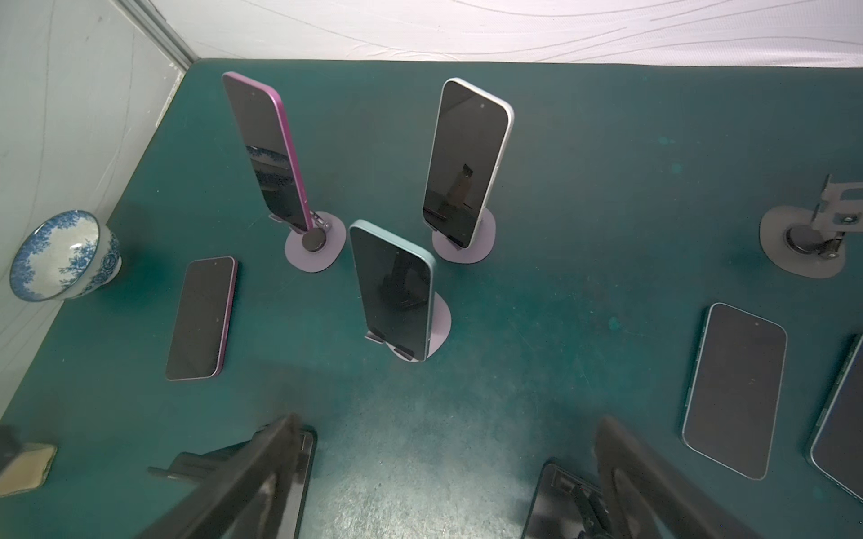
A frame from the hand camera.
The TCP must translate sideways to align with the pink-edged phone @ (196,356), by thirty-two centimetres to the left.
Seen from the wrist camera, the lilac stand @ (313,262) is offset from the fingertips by eighteen centimetres to the left.
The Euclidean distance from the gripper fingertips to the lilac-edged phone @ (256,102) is thirty centimetres.
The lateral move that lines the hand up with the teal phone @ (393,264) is four centimetres to the left.
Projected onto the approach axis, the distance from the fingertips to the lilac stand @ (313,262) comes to thirty-one centimetres.
